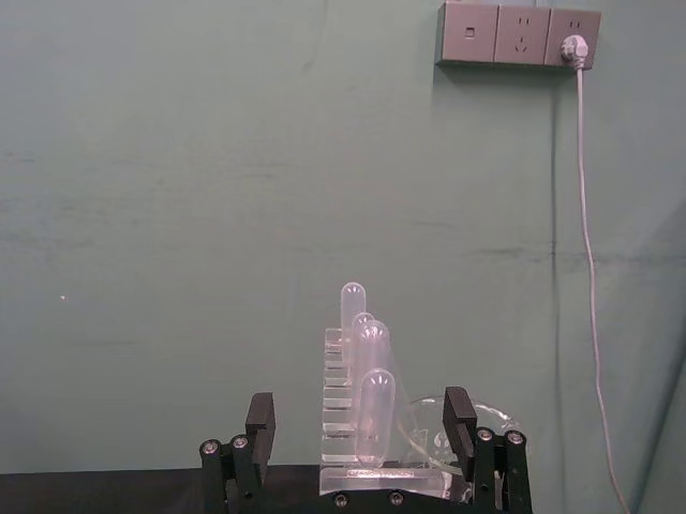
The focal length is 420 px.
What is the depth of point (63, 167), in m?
0.680
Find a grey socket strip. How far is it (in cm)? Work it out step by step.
Pixel: (520, 35)
Opposite edges: (437, 31), (595, 44)
Span in the image = √((595 − 437)² + (44 − 31)²) = 159 px
True span ≈ 25.8 cm
Depth = focal length × true span / span in the image = 420 × 25.8 / 159 = 68.2 cm
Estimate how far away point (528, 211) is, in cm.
76.2
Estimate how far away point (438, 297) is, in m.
0.784
